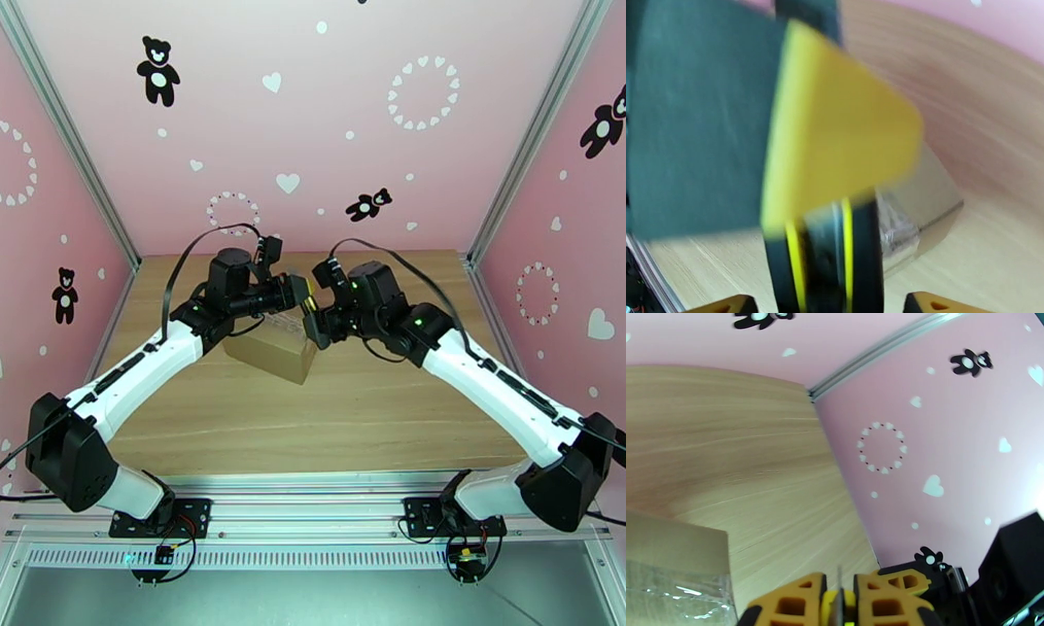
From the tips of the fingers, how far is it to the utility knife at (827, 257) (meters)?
0.025 m
